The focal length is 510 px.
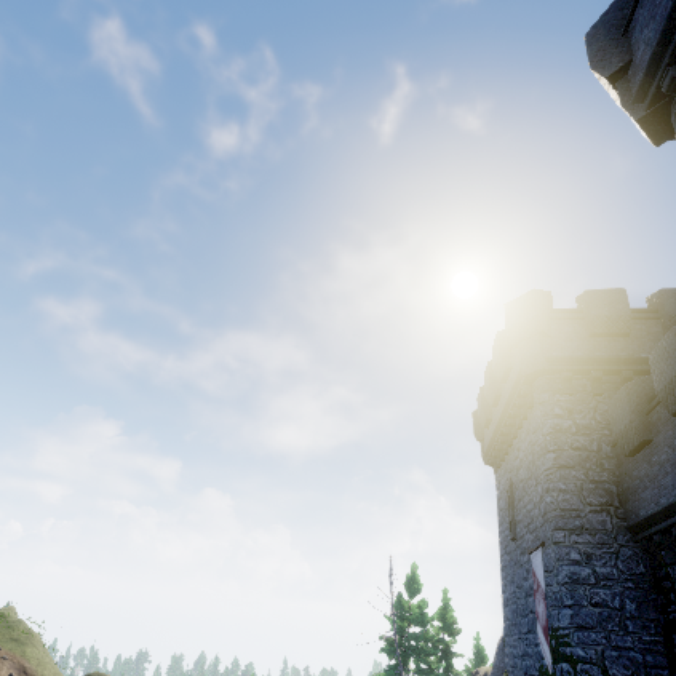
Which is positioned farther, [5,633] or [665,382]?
[5,633]

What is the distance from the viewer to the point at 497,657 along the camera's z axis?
3735 centimetres

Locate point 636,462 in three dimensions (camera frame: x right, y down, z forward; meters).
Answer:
(9.07, 3.90, 15.15)

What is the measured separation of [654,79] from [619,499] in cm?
1193

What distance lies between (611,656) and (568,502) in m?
4.48

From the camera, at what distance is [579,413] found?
1770 cm

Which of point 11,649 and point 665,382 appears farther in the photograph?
point 11,649

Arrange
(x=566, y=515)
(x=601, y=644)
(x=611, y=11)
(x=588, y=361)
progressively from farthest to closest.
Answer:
(x=588, y=361), (x=566, y=515), (x=601, y=644), (x=611, y=11)

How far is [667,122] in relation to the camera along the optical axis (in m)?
10.4

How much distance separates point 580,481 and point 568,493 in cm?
60

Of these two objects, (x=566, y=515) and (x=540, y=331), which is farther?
(x=540, y=331)

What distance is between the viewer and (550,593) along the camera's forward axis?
50.7 ft

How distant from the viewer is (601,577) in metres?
14.7

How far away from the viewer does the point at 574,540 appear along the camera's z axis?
50.4ft

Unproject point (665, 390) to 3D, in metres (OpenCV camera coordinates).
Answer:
(8.29, 1.46, 12.90)

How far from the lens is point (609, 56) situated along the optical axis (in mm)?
11448

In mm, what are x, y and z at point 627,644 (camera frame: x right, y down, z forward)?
(8338, 8890, 13634)

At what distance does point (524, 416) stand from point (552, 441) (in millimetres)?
2590

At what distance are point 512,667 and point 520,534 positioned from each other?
595 cm

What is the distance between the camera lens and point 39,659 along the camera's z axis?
19646 millimetres

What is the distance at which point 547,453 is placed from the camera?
17.2 meters

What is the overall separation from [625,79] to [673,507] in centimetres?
1015

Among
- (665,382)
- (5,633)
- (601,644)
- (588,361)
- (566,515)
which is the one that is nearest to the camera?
(665,382)
